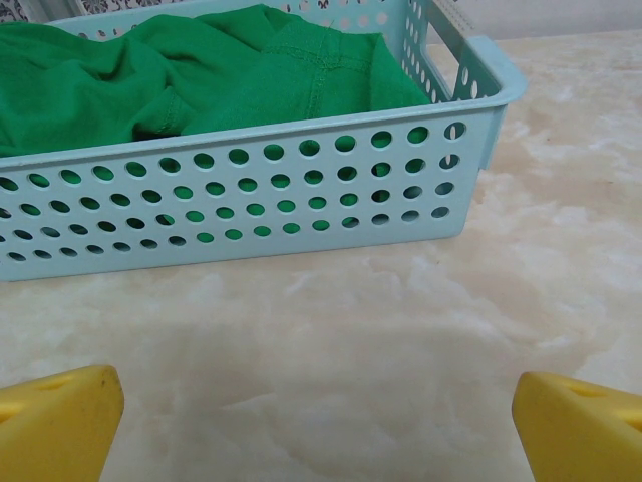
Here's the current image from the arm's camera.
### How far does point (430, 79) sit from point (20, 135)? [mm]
approximately 217 mm

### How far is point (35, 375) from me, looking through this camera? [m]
approximately 0.184 m

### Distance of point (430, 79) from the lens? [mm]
approximately 234 mm

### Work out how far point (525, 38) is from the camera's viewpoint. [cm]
approximately 37.7 cm

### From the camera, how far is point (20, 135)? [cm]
approximately 18.0 cm

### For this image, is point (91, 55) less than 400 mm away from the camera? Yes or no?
yes

